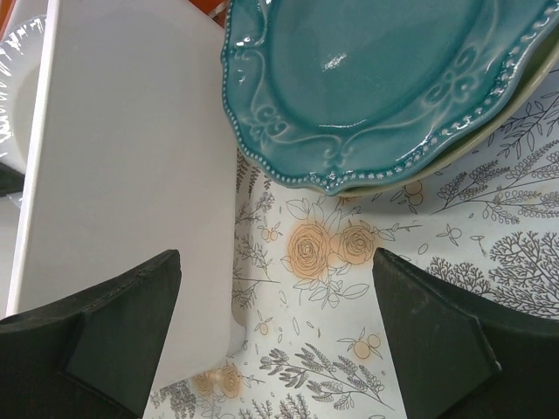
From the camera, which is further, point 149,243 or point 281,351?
point 281,351

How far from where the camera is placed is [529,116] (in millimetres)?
169

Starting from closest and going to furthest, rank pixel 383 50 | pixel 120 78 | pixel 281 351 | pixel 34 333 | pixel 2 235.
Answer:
1. pixel 34 333
2. pixel 383 50
3. pixel 120 78
4. pixel 281 351
5. pixel 2 235

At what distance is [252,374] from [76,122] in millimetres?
222

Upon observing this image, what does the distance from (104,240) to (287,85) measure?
14.4 centimetres

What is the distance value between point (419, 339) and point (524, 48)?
104mm

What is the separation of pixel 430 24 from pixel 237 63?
13.1 cm

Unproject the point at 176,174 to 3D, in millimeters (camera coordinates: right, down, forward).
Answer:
(-72, -27, 239)

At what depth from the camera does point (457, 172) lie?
189 mm

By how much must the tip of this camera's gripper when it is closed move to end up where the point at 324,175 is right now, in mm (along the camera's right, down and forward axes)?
(24, -38, 26)

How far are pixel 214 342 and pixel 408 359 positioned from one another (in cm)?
17.6

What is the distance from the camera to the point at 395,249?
0.209 m

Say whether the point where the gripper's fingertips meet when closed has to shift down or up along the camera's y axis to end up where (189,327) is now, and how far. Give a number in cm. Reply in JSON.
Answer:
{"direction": "down", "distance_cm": 5.9}

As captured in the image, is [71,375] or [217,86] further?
[217,86]

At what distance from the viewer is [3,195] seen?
303mm

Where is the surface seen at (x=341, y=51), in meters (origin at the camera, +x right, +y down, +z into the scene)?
(0.034, -0.089, 0.188)

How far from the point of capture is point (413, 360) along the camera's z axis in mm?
104

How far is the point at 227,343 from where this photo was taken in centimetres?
26.4

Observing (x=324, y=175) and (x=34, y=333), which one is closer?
(x=34, y=333)

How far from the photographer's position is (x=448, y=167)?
193 mm

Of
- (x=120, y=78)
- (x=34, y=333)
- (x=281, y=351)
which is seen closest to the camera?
(x=34, y=333)

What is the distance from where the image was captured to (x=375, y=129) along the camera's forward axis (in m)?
0.168

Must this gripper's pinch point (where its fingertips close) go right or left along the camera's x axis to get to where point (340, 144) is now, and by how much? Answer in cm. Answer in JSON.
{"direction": "right", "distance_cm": 3.3}

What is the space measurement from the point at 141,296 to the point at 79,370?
0.034 metres

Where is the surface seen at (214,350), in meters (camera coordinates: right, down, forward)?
(-0.048, 0.101, 0.253)

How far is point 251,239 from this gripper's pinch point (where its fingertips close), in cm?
15.2

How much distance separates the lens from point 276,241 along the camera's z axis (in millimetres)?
279
